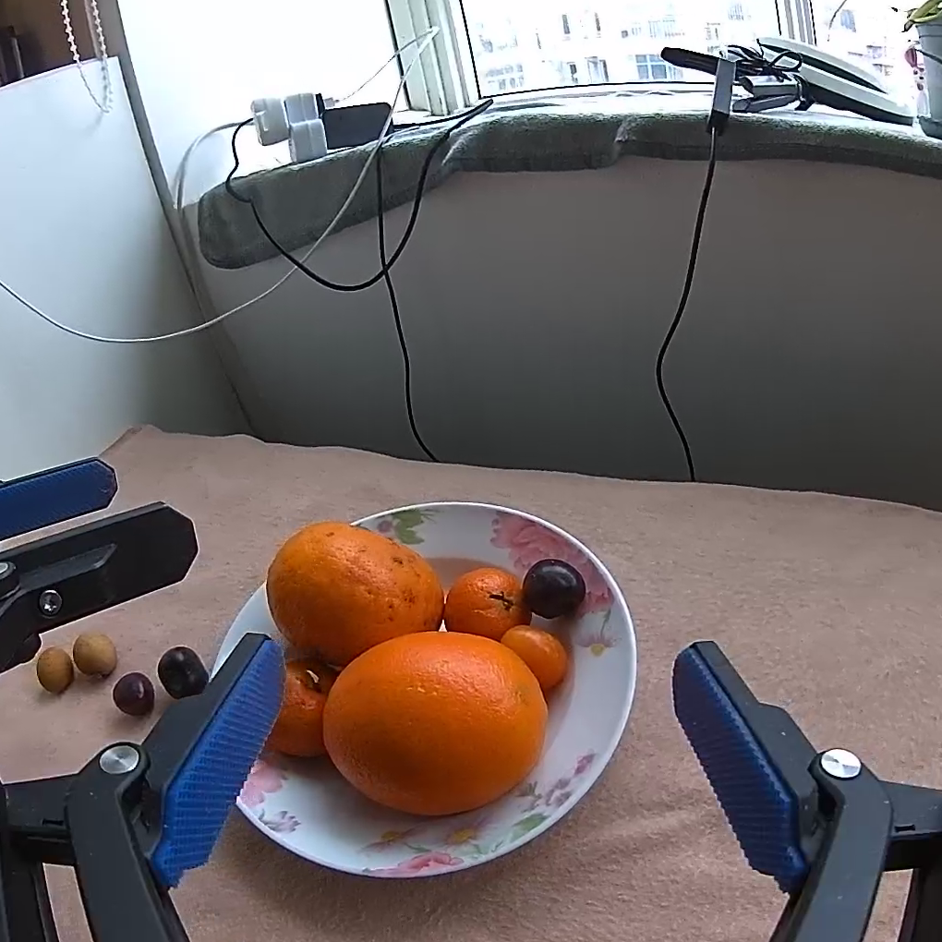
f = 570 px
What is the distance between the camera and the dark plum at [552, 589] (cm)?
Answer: about 22.2 cm
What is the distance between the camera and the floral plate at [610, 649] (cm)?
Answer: about 20.4 cm
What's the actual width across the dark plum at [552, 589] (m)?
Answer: about 0.025 m
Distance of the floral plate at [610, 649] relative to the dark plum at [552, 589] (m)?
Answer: about 0.034 m
